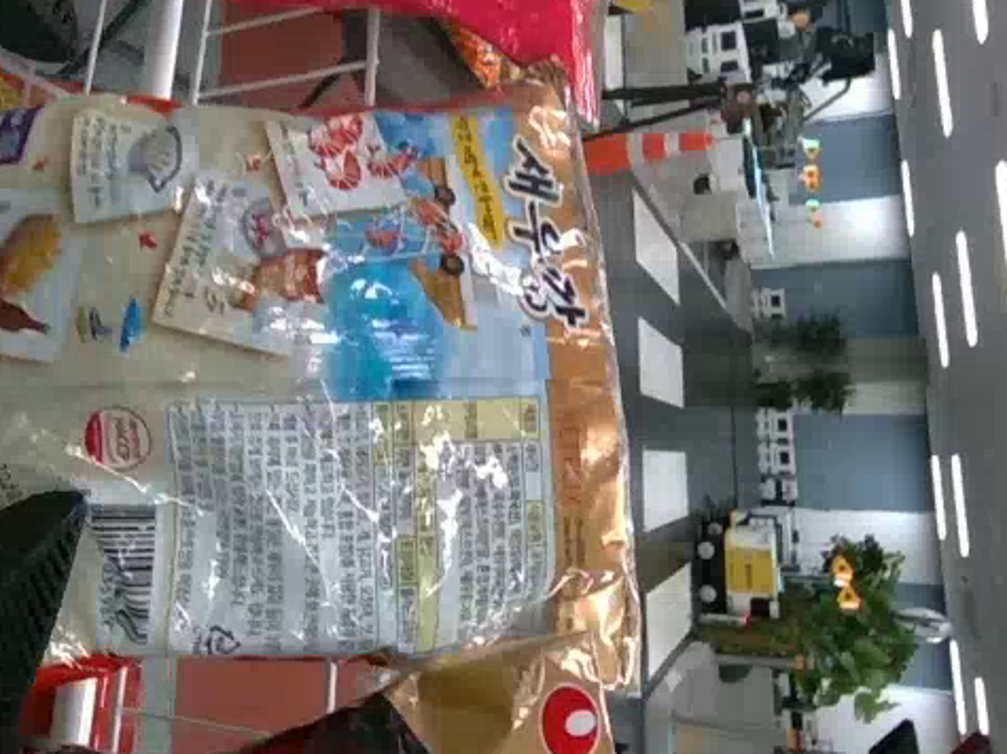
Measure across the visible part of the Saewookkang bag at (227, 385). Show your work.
Actual span ≈ 13.0 cm
Edge pixels: (216, 653), (239, 109)
Span in the image = sqrt((239 - 216)^2 + (653 - 109)^2) = 544 px
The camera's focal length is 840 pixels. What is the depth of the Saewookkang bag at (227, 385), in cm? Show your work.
Distance = focal length * actual span / span in the image = 840 * 13.0 / 544 = 20.1 cm
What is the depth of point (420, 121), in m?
0.225
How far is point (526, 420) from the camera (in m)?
0.203
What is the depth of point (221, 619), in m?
0.185
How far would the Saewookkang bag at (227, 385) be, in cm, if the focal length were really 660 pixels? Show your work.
Distance = focal length * actual span / span in the image = 660 * 13.0 / 544 = 15.8 cm
